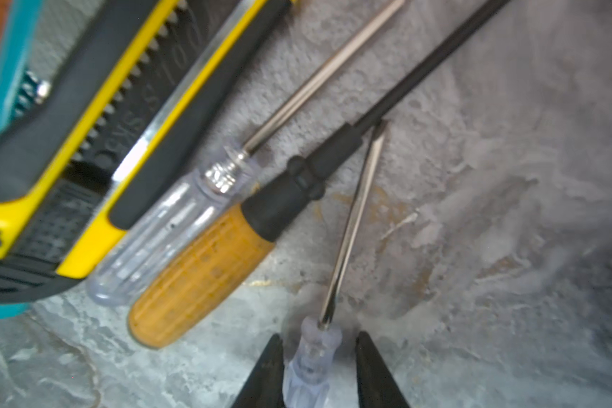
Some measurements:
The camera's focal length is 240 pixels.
If someone behind the camera can't find the yellow-black cutter near column 85, row 129, should I say check to the left or right of the orange-handled screwdriver near column 203, row 278?
Answer:
Left.
If a person described the yellow-black cutter near column 85, row 129 as being to the left of the orange-handled screwdriver near column 203, row 278 here, did they make an error?
Answer:
No.
